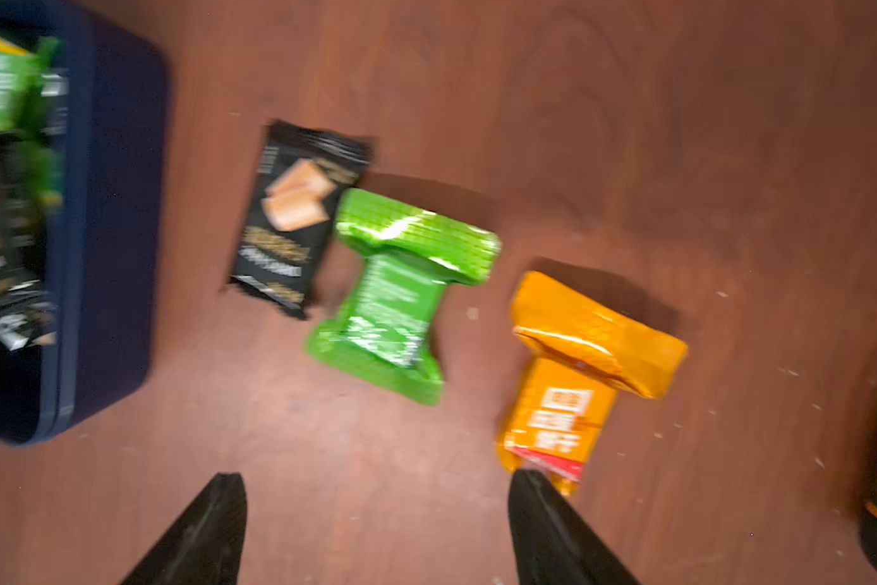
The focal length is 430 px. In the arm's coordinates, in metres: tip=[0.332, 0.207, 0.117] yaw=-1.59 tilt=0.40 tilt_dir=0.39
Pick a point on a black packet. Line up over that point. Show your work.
Black packet: at (313, 162)
Going straight down, the gripper lands at: (424, 358)
Error right in the image ≈ -0.053 m
Error up in the image ≈ 0.082 m
Image right, in the arm's axes = (cos(yaw), sin(yaw)) = (cos(-1.59), sin(-1.59)) = (-0.019, -1.000)
Image up, in the arm's axes = (-sin(yaw), cos(yaw)) = (1.000, -0.019)
Move = error right · image right + error up · image up = -0.053 · (-0.019, -1.000) + 0.082 · (1.000, -0.019) = (0.083, 0.051) m
Goal = tip + move = (0.332, 0.207) + (0.083, 0.051) = (0.415, 0.258) m
Length of the move = √(0.083² + 0.051²) = 0.097 m
Lined up before moving (within 0.02 m)? 0.097 ≥ 0.02, so no
